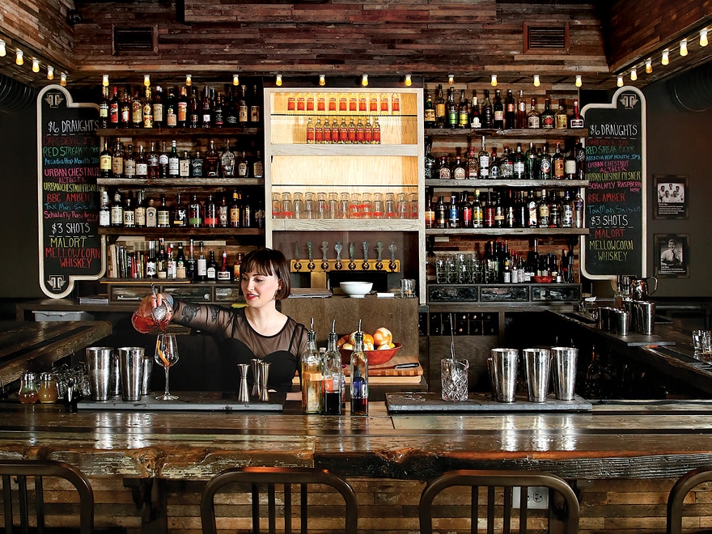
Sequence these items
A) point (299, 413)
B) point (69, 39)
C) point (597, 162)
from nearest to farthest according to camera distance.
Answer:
point (299, 413)
point (69, 39)
point (597, 162)

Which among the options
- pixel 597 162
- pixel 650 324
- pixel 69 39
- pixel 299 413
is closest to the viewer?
pixel 299 413

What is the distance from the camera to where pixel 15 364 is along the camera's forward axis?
3.00 metres

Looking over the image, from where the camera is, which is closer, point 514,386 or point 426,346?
point 514,386

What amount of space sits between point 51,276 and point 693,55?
5606mm

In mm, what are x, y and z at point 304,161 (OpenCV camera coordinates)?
(-441, -905, 6050)

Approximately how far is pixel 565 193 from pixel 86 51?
4.18 meters

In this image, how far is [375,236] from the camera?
6064 millimetres

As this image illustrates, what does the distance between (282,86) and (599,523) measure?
14.8 ft

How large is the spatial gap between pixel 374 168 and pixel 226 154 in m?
1.26

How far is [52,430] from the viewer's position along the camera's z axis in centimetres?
195

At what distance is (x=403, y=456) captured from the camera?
1.79 metres

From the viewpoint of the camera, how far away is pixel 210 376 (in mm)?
5377

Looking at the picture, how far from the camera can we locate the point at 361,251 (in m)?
6.08

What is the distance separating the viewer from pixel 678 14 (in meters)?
4.74

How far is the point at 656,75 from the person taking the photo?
239 inches

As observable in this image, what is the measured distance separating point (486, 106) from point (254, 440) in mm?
4799

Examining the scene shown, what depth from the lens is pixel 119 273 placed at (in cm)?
606

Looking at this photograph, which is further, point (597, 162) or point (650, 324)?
point (597, 162)

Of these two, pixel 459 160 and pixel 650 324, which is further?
pixel 459 160

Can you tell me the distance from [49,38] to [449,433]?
458cm

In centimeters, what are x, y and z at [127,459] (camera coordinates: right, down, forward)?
(-58, 49, 178)

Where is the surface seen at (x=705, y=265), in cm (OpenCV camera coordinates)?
(318, -1, 652)
